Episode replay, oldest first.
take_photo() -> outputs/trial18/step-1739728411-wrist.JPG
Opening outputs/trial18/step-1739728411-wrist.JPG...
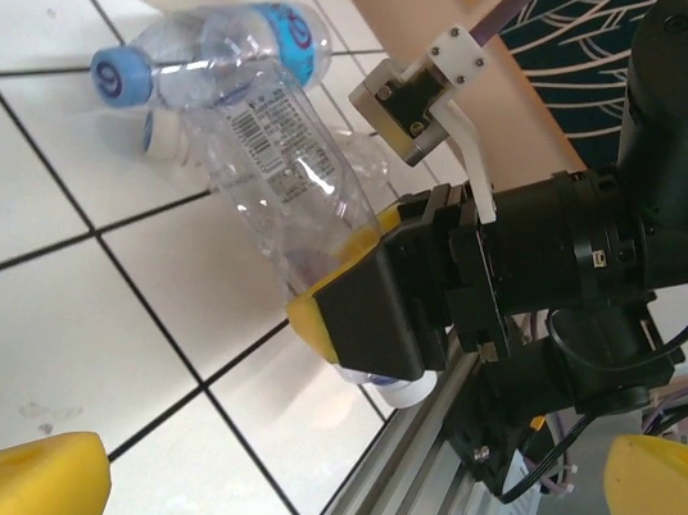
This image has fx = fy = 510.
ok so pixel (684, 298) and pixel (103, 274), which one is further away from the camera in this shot pixel (684, 298)
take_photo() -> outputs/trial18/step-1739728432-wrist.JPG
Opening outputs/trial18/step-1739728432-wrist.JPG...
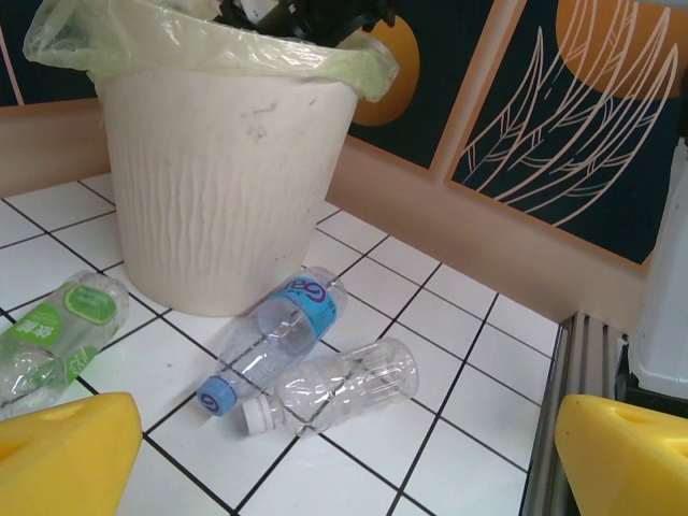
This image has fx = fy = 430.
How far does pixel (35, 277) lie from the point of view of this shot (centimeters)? 45.7 cm
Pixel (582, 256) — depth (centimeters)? 65.5 cm
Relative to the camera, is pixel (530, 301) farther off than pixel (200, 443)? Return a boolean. true
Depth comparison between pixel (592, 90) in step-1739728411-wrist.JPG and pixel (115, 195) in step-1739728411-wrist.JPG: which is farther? pixel (592, 90) in step-1739728411-wrist.JPG
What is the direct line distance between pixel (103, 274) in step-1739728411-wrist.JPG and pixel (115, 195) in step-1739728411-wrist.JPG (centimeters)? 5.2 cm
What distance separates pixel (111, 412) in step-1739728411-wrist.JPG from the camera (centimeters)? 23.3 cm
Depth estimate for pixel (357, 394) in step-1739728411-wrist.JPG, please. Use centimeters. 34.6 cm
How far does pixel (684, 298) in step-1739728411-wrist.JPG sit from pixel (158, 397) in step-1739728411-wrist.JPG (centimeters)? 34.4 cm
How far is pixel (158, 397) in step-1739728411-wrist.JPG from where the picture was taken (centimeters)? 25.2 cm
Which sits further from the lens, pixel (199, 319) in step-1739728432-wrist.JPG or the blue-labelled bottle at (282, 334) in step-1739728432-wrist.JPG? pixel (199, 319) in step-1739728432-wrist.JPG
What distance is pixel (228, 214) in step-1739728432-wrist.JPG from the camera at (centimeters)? 39.2 cm
